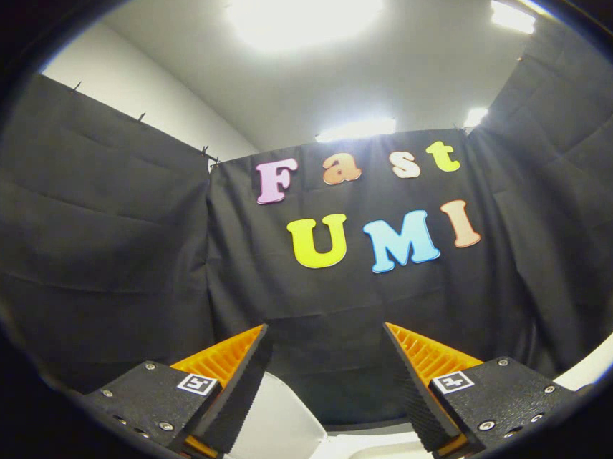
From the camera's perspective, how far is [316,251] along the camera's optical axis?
1164 millimetres

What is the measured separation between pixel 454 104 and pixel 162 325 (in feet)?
11.272

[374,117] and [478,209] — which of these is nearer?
[478,209]

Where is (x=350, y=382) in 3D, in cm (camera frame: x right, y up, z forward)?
(17.8, -80.8, 83.9)

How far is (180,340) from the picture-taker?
822mm

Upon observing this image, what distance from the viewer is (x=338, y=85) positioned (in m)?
1.927

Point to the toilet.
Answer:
(367,455)

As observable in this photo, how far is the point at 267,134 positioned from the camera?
8.753ft

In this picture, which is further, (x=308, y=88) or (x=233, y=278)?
(x=308, y=88)

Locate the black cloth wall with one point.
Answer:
(102, 248)

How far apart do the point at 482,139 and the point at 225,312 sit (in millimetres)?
1919

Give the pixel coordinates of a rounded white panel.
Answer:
(281,427)

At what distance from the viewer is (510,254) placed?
33.16 inches

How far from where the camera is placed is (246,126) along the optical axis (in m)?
2.470

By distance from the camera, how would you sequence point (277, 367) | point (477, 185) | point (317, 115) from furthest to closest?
point (317, 115), point (477, 185), point (277, 367)

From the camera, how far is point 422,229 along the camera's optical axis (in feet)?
3.543

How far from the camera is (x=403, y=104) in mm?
2170

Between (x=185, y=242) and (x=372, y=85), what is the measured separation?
91.79 inches

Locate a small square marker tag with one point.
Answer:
(198, 383)

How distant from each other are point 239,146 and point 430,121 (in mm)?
2360

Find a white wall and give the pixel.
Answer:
[138,91]

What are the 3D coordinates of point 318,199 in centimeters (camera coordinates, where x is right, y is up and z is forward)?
(6.4, 19.0, 129.7)
